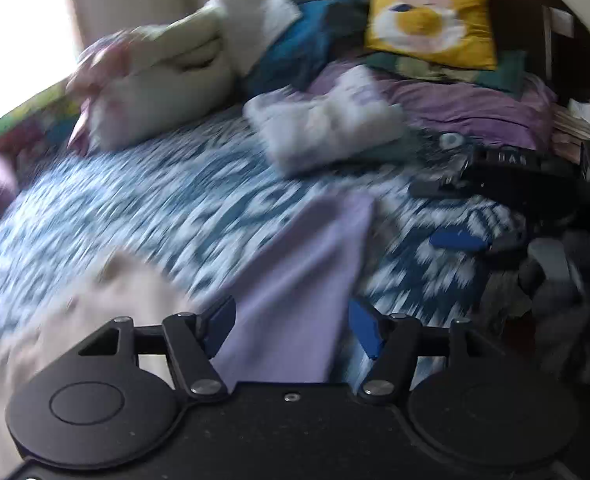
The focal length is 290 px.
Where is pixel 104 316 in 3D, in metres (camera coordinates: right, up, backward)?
(-0.209, -0.085, -0.264)

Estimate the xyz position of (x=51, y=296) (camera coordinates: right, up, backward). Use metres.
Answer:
(-0.359, -0.085, -0.313)

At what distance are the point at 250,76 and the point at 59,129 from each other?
124.4 centimetres

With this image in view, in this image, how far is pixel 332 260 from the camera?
28.0 cm

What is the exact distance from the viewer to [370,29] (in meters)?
0.659

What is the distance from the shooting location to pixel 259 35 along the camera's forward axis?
0.779 metres

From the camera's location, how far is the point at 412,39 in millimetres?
583

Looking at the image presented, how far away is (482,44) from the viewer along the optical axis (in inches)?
19.17

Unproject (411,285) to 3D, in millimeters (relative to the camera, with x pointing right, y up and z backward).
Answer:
(107, -42, -252)

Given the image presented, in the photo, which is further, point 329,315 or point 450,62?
point 450,62

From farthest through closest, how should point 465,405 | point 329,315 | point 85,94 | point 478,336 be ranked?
1. point 85,94
2. point 329,315
3. point 478,336
4. point 465,405

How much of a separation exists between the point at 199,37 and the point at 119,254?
777 mm

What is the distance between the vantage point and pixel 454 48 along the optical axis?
1.729 ft

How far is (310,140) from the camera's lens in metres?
0.407

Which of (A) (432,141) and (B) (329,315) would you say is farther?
(A) (432,141)

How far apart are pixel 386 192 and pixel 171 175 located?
1.359ft

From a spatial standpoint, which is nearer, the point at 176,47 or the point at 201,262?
the point at 201,262

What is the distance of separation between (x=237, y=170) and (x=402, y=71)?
19.82 inches

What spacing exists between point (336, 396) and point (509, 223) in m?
0.351

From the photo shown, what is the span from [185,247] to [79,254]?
0.218 meters

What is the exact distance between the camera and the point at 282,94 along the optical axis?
1.503 ft

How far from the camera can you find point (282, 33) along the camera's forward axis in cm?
75.1

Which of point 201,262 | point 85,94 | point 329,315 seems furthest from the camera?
point 85,94
